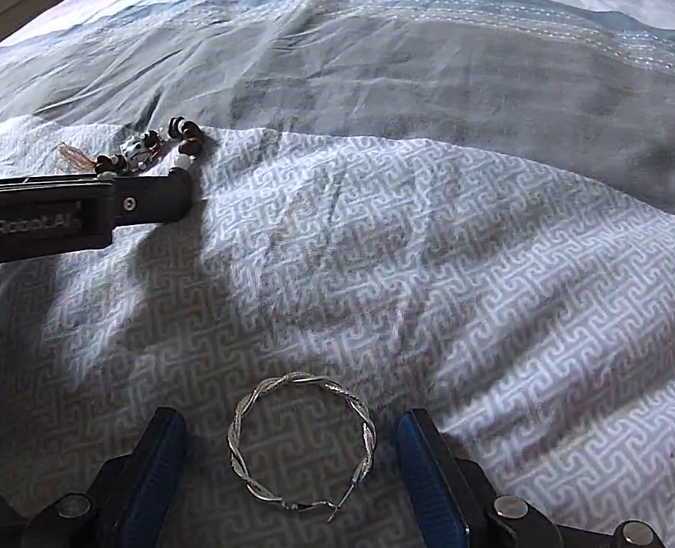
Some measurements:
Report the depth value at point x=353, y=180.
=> approximately 16.7 centimetres
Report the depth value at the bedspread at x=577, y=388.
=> approximately 10.8 centimetres
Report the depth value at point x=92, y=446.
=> approximately 10.7 centimetres
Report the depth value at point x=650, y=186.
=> approximately 15.1 centimetres
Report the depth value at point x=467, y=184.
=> approximately 16.0 centimetres
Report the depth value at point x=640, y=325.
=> approximately 11.6 centimetres
